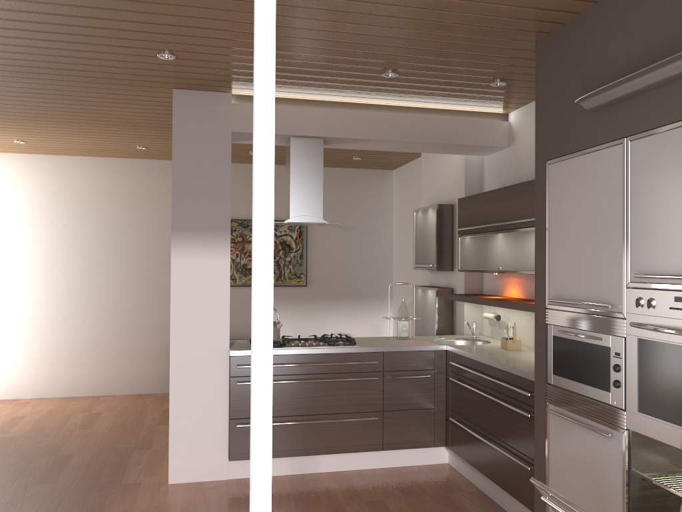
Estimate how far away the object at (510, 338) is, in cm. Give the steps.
Edge pixels: (510, 322), (510, 350)
Physical size ≈ 20.1 cm
Apparent size = 350 − 322 = 28 px
Focal length ≈ 590 px
Depth = focal length × physical size / apparent size = 590 × 20.1 / 28 = 423.5 cm
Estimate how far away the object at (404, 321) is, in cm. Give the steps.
Edge pixels: (403, 299), (403, 339)
Physical size ≈ 32.5 cm
Apparent size = 339 − 299 = 40 px
Depth = focal length × physical size / apparent size = 590 × 32.5 / 40 = 479.4 cm
